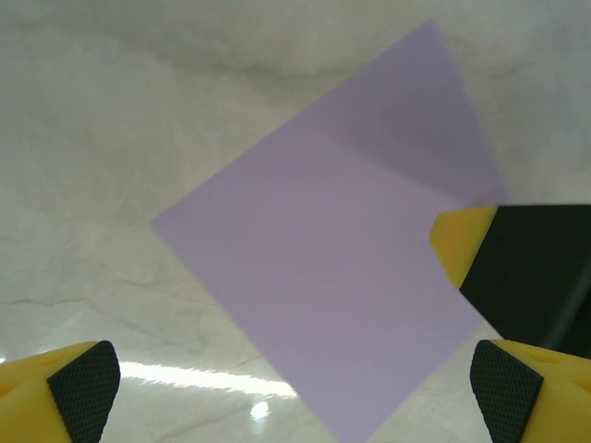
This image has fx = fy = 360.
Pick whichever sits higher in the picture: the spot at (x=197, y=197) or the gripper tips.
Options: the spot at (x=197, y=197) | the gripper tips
the spot at (x=197, y=197)

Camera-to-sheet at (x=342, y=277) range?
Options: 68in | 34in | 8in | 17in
8in

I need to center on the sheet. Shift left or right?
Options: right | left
right

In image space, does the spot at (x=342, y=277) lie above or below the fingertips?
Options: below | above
above

